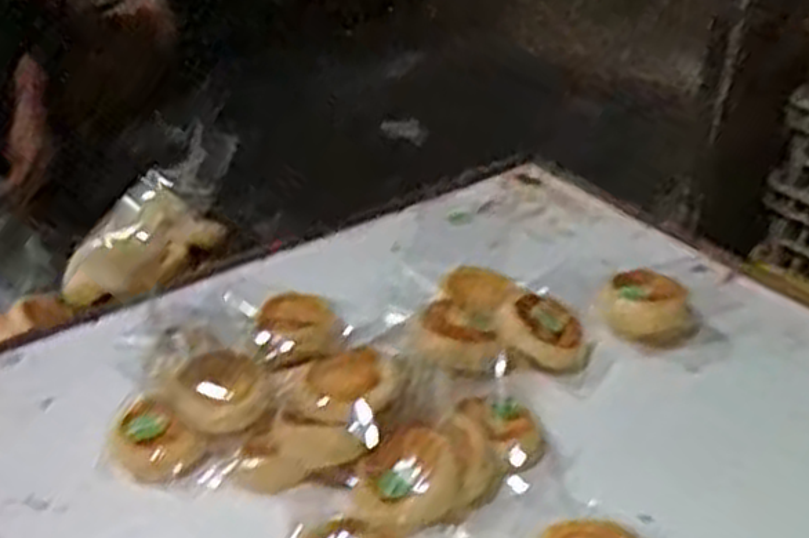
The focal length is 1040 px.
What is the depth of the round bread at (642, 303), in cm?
119.2
